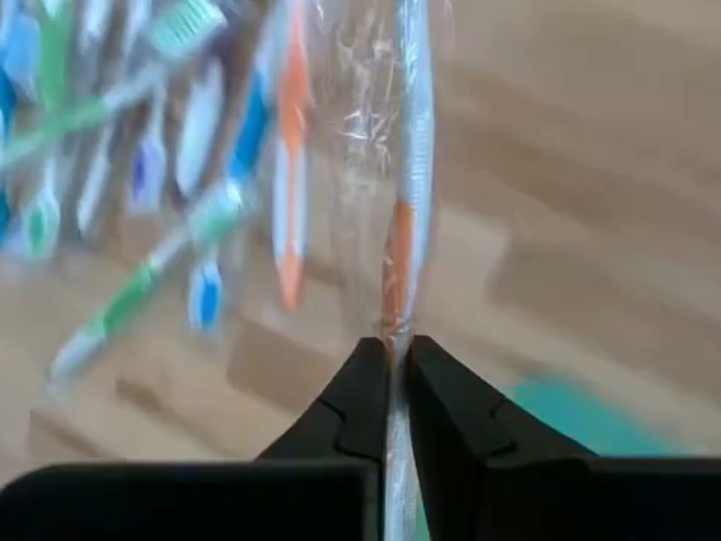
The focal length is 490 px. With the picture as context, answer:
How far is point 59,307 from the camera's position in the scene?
273 mm

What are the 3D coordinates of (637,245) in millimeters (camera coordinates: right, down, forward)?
(107, -10, 189)

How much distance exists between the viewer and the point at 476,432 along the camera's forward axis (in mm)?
64

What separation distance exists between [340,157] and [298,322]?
0.08 meters

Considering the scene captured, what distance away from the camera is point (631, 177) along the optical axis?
0.18m

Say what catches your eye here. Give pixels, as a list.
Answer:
- handle (393, 301)

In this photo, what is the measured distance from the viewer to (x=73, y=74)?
221 millimetres

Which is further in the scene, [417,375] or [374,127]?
[374,127]

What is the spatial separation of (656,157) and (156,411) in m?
0.27

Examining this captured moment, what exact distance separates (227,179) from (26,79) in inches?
4.35

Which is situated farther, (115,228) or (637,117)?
(115,228)

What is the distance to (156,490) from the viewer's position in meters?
0.03

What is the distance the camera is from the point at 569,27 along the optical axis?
0.576 ft

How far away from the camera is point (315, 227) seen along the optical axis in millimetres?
221

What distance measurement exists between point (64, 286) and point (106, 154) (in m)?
0.09

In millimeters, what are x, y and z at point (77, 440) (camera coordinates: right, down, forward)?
(-177, 106, 300)

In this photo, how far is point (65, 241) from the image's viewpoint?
25.7 cm
